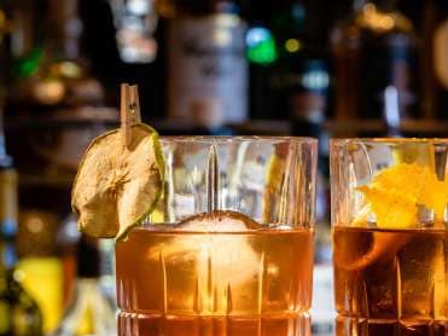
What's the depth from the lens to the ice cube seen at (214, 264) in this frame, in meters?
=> That's 0.950 meters.
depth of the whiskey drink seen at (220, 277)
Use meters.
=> I'd estimate 0.951 meters.
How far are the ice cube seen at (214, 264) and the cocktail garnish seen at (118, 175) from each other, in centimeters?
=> Estimated: 5.4 centimeters.
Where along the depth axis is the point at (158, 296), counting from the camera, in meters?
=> Looks like 0.956 meters.
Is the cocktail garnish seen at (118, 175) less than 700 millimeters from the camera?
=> No
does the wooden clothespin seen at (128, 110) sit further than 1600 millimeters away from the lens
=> No
